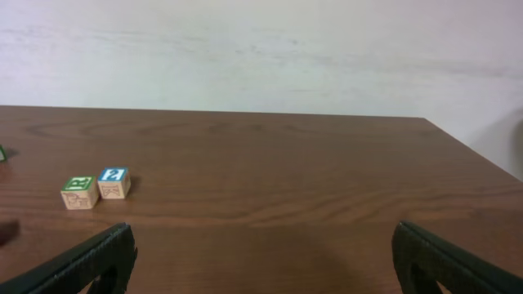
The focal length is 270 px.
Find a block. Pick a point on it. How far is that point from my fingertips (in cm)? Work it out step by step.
Where the fingertips would meet: pixel (258, 243), depth ≈ 9.5 cm
Block: pixel (115, 178), depth ≈ 34.2 cm
Forward = object depth - fingertip depth = 34.2 - 9.5 = 24.7 cm
Right of the fingertips ≈ -18.6 cm
Down from the fingertips ≈ 0.7 cm
Total distance = √(forward² + right² + down²) = √(24.7² + (-18.6)² + 0.7²) = 30.9 cm
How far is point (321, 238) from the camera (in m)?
0.33
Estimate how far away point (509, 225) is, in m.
0.38
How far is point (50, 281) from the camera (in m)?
0.06
